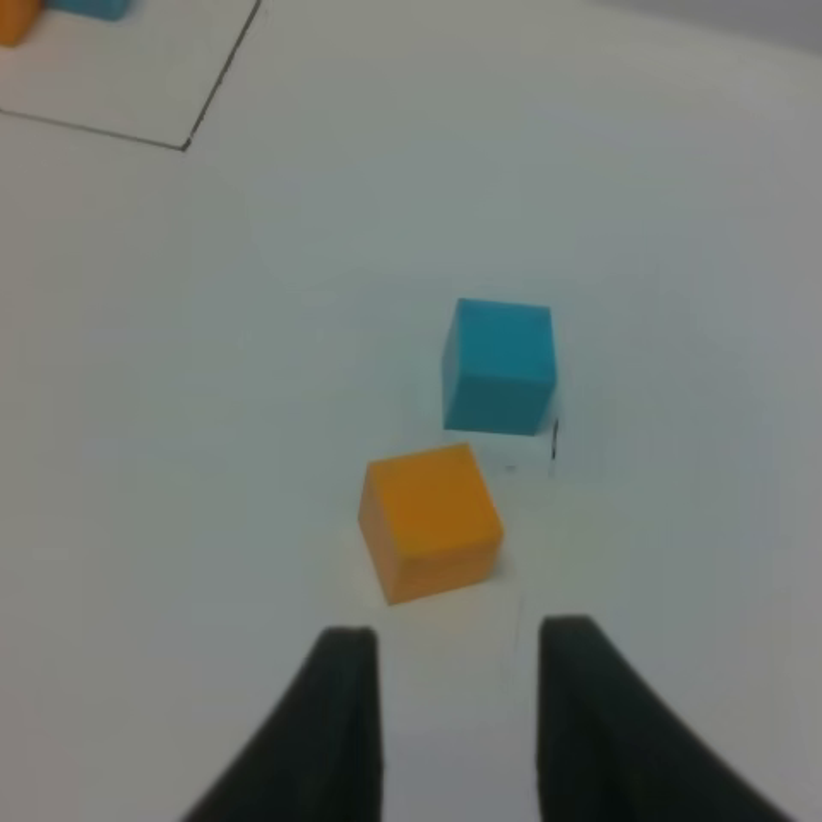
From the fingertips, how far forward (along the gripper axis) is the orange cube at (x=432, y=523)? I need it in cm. approx. 22.6 centimeters
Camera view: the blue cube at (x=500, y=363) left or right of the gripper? right
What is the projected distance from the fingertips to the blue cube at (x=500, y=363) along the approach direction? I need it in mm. approx. 293 millimeters
